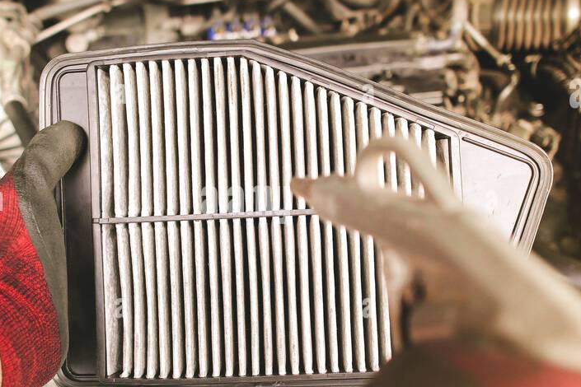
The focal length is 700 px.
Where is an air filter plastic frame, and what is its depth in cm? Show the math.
Pixel: (87, 217)
Endpoints: (66, 243), (533, 145)
Size in the image = √((533 - 66)² + (243 - 145)²) = 477 px
Physical size ≈ 25.0 cm
Distance = focal length · physical size / size in the image = 700 · 25.0 / 477 = 36.7 cm
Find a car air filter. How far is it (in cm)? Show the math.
Pixel: (238, 221)
Endpoints: (67, 248), (546, 162)
Size in the image = √((546 - 67)² + (248 - 162)²) = 487 px
Physical size ≈ 25.2 cm
Distance = focal length · physical size / size in the image = 700 · 25.2 / 487 = 36.2 cm
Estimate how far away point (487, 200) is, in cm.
36.6
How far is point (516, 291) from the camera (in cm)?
16.1
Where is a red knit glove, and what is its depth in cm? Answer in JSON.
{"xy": [19, 264], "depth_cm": 34.5}
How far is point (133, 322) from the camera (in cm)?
36.7
